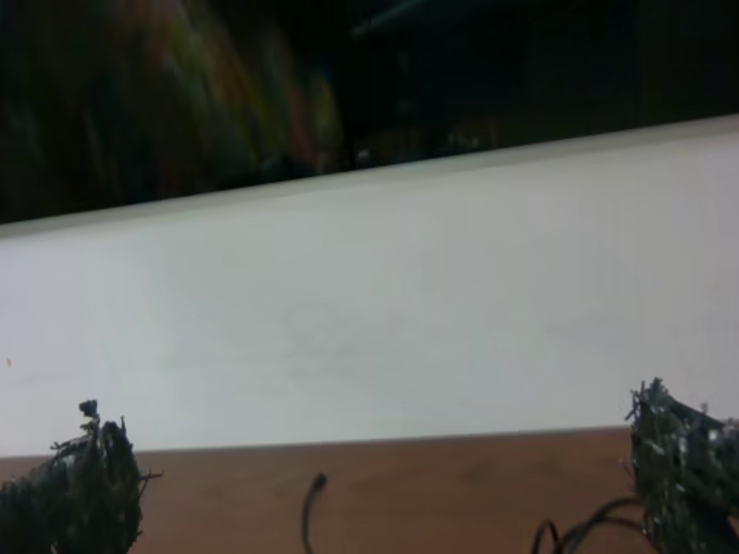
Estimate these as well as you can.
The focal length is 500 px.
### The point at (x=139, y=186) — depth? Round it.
It's 76 centimeters away.

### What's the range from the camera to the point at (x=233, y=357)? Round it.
The depth is 72 centimeters.

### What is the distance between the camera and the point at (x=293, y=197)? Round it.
The depth is 65 centimeters.

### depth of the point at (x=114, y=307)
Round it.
Roughly 73 centimeters.

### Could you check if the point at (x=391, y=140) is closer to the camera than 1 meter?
Yes

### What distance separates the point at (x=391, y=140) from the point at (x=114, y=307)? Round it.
I'd say 47 centimeters.

